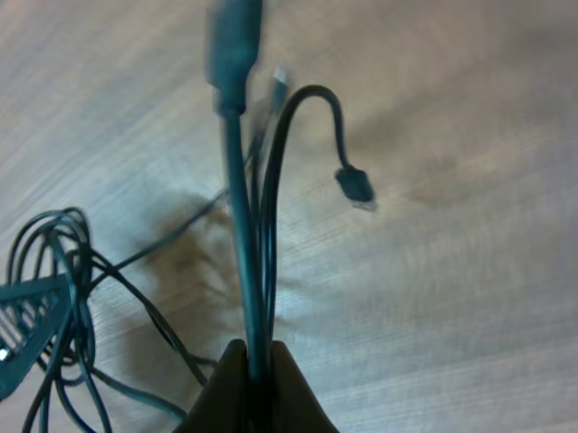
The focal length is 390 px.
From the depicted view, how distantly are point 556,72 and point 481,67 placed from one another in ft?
0.109

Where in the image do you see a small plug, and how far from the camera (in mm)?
(355, 187), 233 mm

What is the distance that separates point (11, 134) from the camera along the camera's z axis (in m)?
0.383

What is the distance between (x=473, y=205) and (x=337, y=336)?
10.4 cm

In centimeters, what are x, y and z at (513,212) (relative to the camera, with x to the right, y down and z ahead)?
(11.1, -0.2, 20.1)

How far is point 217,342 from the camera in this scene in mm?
264

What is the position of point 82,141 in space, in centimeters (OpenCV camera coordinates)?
(-18.5, -6.7, 33.6)

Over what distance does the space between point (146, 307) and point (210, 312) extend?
53 mm

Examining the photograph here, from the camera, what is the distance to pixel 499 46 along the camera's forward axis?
0.209 m

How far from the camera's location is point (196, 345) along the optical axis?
10.66 inches

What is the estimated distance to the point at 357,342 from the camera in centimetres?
22.7

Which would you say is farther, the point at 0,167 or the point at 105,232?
the point at 0,167

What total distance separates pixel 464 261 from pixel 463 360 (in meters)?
0.050

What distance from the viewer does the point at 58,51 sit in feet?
1.182

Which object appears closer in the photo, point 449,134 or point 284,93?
point 449,134

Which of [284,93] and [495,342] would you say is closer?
[495,342]

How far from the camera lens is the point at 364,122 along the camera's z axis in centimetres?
23.4

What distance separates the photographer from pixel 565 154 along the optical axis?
0.638ft
